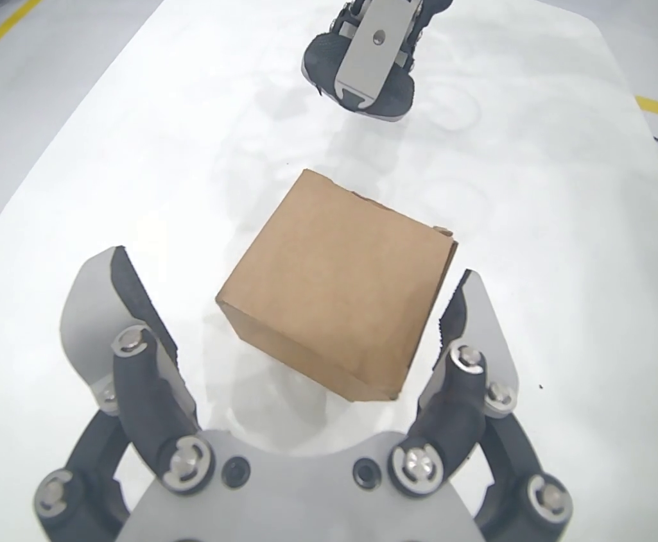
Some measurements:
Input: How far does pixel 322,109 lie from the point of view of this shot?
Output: Looks like 28.5 cm.
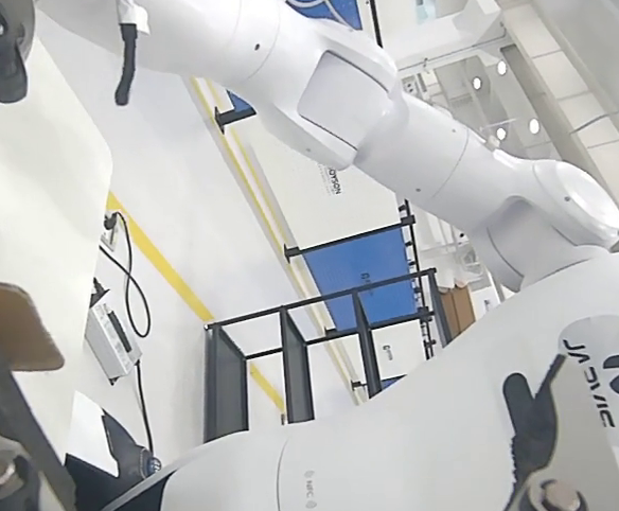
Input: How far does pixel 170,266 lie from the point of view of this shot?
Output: Looks like 218.9 cm.
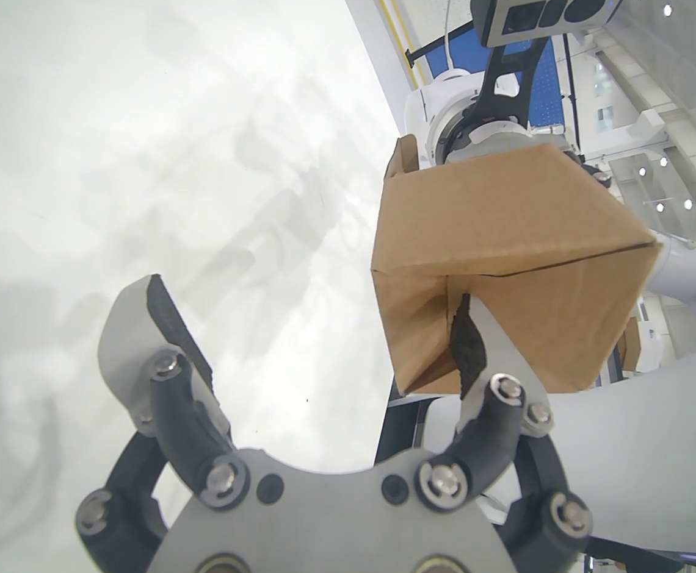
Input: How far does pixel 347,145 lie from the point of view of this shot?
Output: Looks like 43.3 cm.
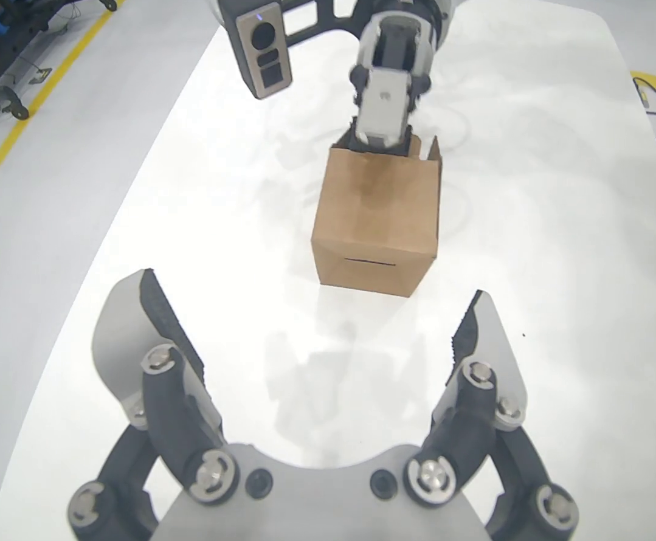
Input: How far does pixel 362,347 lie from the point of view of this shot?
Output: Looks like 23.9 cm.
